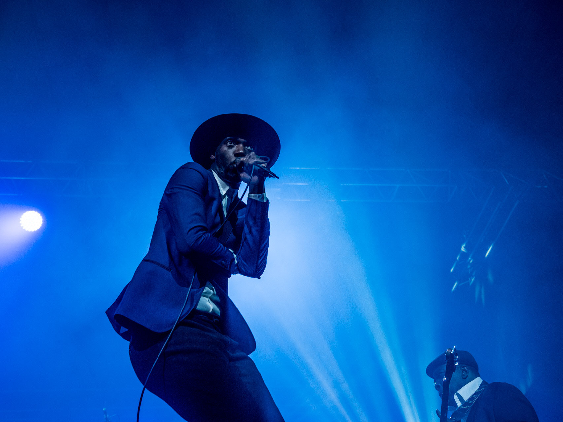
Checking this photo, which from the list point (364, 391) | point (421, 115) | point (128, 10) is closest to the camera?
point (128, 10)

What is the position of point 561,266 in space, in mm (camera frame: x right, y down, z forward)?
(5172, 1025, 6390)

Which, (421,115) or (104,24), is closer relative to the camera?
(104,24)

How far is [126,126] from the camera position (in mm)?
5026

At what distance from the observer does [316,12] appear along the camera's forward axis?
395 centimetres

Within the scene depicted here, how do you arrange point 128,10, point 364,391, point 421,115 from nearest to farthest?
1. point 128,10
2. point 421,115
3. point 364,391

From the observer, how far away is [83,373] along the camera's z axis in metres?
6.27

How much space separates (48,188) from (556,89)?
307 inches

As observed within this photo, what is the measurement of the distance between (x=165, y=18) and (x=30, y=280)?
511 centimetres

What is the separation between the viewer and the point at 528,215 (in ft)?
20.5

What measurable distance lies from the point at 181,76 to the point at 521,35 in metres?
4.19

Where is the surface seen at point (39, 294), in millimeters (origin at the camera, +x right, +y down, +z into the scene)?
(-4245, 1460, 6240)

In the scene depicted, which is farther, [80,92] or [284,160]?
[284,160]

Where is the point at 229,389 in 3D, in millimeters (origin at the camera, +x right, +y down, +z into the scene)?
(-141, 485, 954)

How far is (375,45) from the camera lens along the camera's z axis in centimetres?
421

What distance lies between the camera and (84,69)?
433cm

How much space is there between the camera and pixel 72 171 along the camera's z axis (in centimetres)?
570

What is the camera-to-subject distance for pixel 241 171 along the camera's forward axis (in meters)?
1.45

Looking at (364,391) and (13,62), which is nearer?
(13,62)

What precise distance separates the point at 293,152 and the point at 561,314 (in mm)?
5606

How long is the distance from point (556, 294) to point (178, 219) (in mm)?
7599

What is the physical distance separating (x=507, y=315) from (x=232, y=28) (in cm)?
655

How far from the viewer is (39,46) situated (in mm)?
4055
